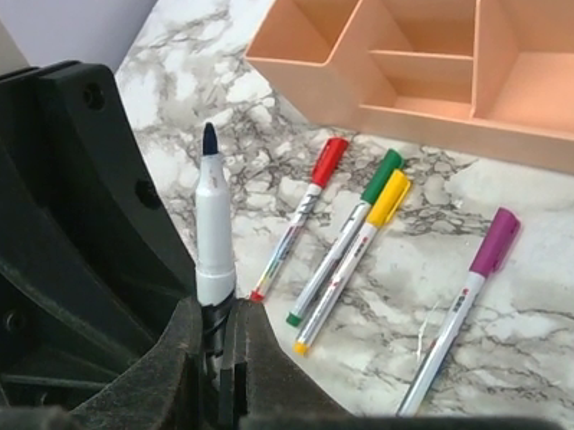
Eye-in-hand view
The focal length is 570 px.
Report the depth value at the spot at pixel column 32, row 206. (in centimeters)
about 14.3 cm
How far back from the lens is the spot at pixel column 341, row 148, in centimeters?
about 43.4 cm
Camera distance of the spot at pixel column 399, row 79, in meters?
about 0.395 m
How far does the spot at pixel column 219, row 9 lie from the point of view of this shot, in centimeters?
about 64.0 cm
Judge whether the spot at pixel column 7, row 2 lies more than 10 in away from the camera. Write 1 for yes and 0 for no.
1
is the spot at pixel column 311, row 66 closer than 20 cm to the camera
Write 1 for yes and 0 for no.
0
